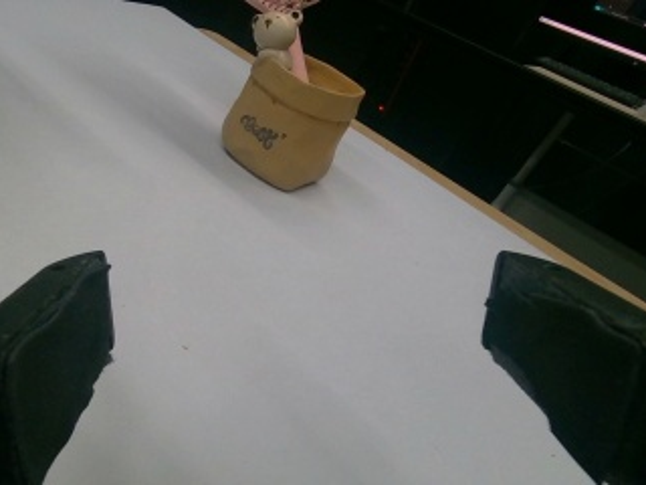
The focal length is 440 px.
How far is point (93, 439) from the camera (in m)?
0.14
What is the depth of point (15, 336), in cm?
6.2
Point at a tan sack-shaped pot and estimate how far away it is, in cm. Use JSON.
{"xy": [293, 120], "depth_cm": 28.6}
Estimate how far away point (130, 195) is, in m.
0.25
